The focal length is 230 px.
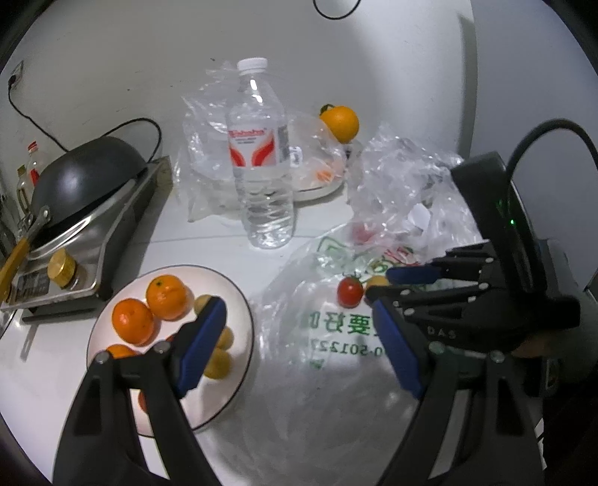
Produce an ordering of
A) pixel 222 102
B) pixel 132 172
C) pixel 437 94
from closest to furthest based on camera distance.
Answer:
pixel 222 102 < pixel 132 172 < pixel 437 94

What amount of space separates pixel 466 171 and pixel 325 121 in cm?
44.5

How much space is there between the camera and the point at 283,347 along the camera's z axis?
17.7 cm

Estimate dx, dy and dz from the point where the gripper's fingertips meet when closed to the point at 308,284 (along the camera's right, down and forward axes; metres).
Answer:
(0.010, 0.005, 0.081)

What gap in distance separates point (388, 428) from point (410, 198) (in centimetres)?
23.5

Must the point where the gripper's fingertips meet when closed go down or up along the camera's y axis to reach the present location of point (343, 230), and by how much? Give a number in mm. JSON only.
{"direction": "up", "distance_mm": 47}

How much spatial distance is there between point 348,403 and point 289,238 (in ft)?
0.696

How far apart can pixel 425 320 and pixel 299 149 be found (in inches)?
12.38

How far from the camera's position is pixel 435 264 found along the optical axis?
182 millimetres

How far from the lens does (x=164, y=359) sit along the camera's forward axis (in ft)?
0.214

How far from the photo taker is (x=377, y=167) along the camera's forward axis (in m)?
0.241

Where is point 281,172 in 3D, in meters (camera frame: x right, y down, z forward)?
(-0.017, -0.076, 0.242)

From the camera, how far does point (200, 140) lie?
29.1 centimetres

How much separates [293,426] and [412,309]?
118mm

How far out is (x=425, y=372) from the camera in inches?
2.44

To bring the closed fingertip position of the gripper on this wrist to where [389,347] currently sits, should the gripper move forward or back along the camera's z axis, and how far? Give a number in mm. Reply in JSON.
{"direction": "back", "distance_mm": 40}

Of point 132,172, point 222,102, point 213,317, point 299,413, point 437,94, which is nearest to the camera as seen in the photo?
point 213,317

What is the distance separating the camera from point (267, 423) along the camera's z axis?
0.415 feet

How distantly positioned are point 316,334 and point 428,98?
77.3 cm

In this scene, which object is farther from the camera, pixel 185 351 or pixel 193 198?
pixel 193 198

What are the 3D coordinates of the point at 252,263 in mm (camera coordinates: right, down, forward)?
(-54, 26, 273)

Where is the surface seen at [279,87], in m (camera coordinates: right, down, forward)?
(-0.043, -0.377, 0.470)

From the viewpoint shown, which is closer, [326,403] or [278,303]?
[326,403]

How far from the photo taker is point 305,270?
0.212 m

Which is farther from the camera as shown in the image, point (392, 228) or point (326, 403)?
point (392, 228)

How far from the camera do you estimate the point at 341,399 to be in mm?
141

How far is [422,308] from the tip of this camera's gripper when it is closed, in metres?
0.083
